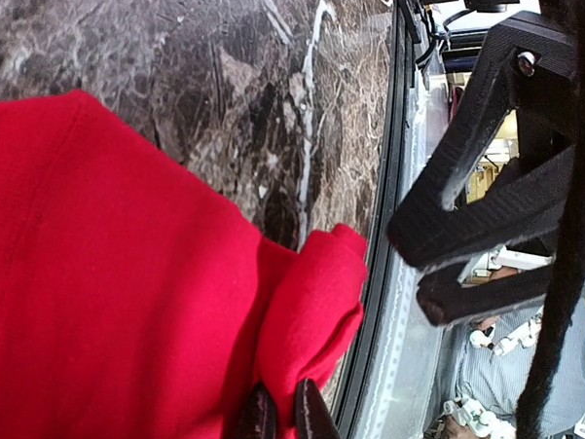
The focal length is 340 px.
Query: Distance of point [456, 84] from the lens in centimetres? Roughly is fine. Say it as you would aloud.
Result: seventy-one centimetres
Query: Distance of point [221, 338] from the lens in centimetres? Roughly is fine. Say it as you would aloud.
Result: eight centimetres
Query: Distance of point [334, 292] from the lens in centimetres? Roughly is fine. Say it as you would aloud.
Result: nine centimetres
Query: Distance of point [444, 377] from the lens in centimetres? Roughly is fine. Say it as you would aloud.
Result: seventy-five centimetres
Query: Distance of point [290, 421] from the lens in centimetres? Roughly is fine. Say it as you would aloud.
Result: eight centimetres
Query: Distance of point [391, 259] from the lens in centimetres? Roughly is fine. Say it as you would aloud.
Result: twenty-three centimetres
